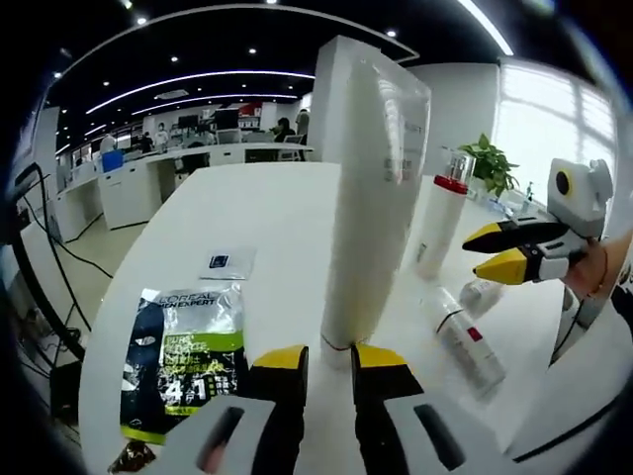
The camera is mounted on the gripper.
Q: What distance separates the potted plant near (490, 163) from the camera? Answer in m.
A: approx. 0.735 m
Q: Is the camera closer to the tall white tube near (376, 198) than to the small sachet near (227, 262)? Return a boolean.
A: true
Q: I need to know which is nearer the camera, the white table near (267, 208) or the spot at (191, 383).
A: the spot at (191, 383)
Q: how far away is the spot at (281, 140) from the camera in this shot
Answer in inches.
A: approx. 118.9 in
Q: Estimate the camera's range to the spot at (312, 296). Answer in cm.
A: approx. 20.6 cm
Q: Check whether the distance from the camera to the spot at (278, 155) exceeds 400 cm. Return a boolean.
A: false
